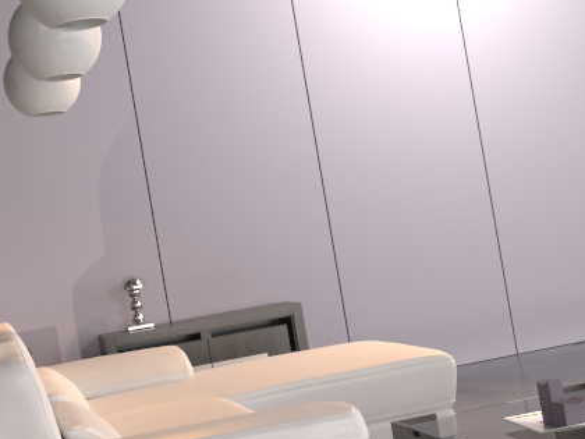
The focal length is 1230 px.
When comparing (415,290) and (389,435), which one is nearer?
(389,435)

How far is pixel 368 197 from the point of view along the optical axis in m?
7.16

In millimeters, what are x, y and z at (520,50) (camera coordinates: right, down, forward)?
(1355, -1005, 7440)

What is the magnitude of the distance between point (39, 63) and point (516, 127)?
4.08 m

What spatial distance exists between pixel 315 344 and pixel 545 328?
1.41 metres

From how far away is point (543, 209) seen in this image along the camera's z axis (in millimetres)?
7421

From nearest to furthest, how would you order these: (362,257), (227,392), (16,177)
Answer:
(227,392) < (16,177) < (362,257)

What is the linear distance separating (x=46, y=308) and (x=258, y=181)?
4.54ft

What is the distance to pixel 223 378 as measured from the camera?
482 cm

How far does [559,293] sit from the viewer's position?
24.4 ft

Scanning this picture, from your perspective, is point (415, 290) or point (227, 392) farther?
point (415, 290)

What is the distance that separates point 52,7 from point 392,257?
4301mm

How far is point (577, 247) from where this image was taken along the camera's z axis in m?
7.46

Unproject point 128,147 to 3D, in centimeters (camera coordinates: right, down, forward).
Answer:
(-91, -40, 684)

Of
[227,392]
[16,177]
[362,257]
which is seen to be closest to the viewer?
[227,392]

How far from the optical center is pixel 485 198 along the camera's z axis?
7338mm

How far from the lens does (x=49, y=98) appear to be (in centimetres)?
479

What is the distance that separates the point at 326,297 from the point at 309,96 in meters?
1.16

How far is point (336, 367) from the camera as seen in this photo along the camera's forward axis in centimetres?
462

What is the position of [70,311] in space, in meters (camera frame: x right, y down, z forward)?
(-1.22, 0.50, 6.72)

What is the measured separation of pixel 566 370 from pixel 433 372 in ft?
6.50

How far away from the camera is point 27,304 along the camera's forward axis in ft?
21.9
